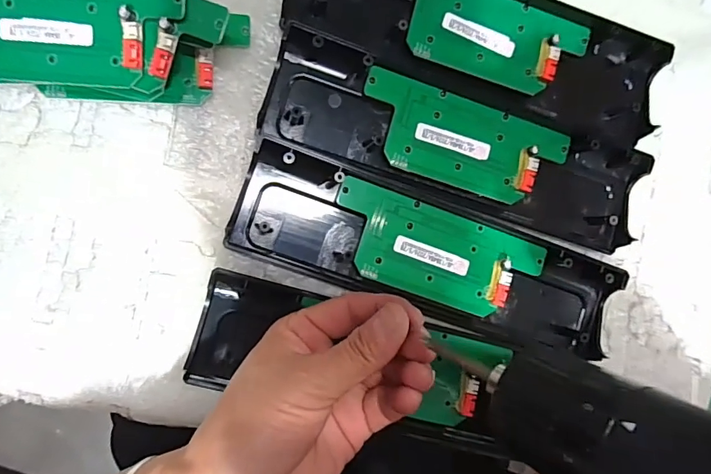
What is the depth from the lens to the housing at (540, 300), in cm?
27.9
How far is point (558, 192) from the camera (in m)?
0.27
